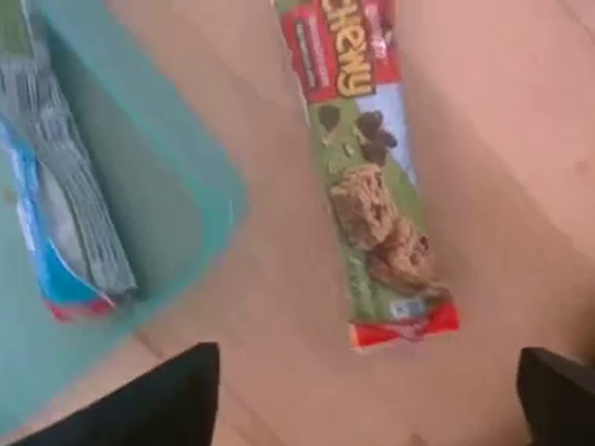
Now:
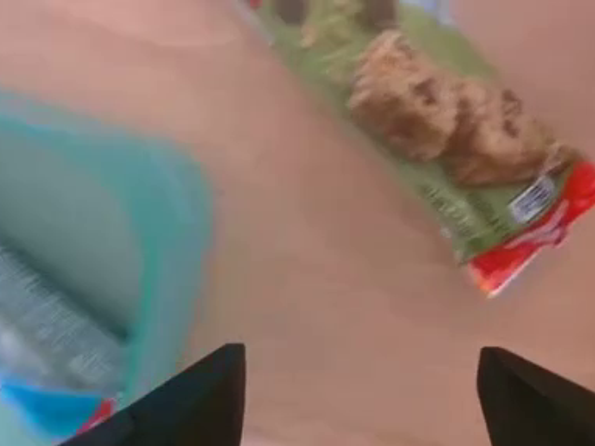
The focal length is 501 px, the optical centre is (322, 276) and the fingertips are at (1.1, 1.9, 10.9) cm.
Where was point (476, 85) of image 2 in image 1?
[407, 224]
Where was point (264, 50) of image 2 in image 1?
[301, 128]
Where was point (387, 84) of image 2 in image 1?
[358, 193]
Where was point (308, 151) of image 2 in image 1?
[295, 202]
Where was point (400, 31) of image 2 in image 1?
[380, 169]
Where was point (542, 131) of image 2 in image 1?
[435, 271]
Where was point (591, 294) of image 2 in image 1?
[418, 386]
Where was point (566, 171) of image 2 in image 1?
[435, 302]
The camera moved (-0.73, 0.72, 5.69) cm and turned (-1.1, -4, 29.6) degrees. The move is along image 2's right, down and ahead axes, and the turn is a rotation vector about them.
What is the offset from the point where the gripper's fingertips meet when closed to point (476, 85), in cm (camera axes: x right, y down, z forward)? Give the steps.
Same point in image 1: (407, 224)
Lens distortion: small
Without the rotation = (407, 224) rotated by (1.1, 4, -29.6) degrees = (402, 169)
Parallax in y = 169 − 85 = 84 px
Pixels from centre = 169 − 276 = -107 px
Depth = (focal length × move down − pixels from centre × move ahead) ÷ parallax = (501 × 0.72 − (-107) × 5.69) ÷ 84 = (360.72 − (-608.83)) ÷ 84 = 969.55 ÷ 84 = 11.5 cm
Right of the camera = (x − centre x) × depth ÷ focal length = (476 − 322) × 11.5 ÷ 501 = 3.5 cm
Down from the camera = (y − centre y) × depth ÷ focal length = (85 − 276) × 11.5 ÷ 501 = -4.4 cm
Offset = (right, down, depth) − fingertips = (3.5, -4.4, 11.5) − (1.1, 1.9, 10.9) = (2.4, -6.3, 0.6) cm
Would the fingertips close on that exact spot? no
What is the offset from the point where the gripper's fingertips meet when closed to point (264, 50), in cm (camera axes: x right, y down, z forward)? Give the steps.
Same point in image 1: (301, 128)
Lens distortion: small
Without the rotation = (301, 128) rotated by (1.1, 4, -29.6) degrees = (262, 140)
Parallax in y = 140 − 50 = 90 px
Pixels from centre = 140 − 276 = -136 px
Depth = (focal length × move down − pixels from centre × move ahead) ÷ parallax = (501 × 0.72 − (-136) × 5.69) ÷ 90 = (360.72 − (-773.84)) ÷ 90 = 1134.56 ÷ 90 = 12.6 cm
Right of the camera = (x − centre x) × depth ÷ focal length = (264 − 322) × 12.6 ÷ 501 = -1.5 cm
Down from the camera = (y − centre y) × depth ÷ focal length = (50 − 276) × 12.6 ÷ 501 = -5.7 cm
Offset = (right, down, depth) − fingertips = (-1.5, -5.7, 12.6) − (1.1, 1.9, 10.9) = (-2.6, -7.6, 1.7) cm
Would the fingertips close on that exact spot? no
